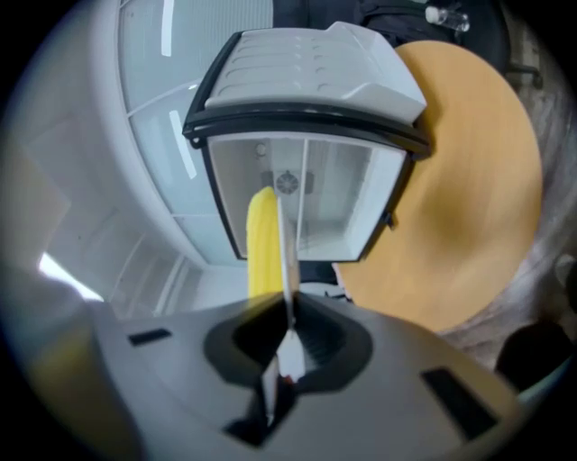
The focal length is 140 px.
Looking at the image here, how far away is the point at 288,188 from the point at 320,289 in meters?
1.790

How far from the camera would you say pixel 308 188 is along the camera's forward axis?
19.61 inches

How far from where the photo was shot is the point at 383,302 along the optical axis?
343mm

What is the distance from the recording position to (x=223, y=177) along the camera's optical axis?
287 mm

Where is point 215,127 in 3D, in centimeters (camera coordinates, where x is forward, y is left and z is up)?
(17.3, 11.9, 16.1)

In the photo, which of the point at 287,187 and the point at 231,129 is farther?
the point at 287,187

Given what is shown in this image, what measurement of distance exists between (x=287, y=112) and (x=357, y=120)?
10.7cm

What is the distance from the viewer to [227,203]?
321 mm

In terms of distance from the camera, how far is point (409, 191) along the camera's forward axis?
0.874 feet

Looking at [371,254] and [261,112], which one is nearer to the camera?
[261,112]

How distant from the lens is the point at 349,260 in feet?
1.514

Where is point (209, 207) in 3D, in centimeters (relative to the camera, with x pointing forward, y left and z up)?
(118.7, 77.4, 19.2)

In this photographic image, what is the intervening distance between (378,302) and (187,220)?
1752mm

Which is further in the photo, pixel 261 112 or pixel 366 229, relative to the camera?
pixel 366 229

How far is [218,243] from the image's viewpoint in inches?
62.66

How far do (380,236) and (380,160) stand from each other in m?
0.231

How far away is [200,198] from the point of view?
111.1cm

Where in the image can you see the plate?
[287,262]
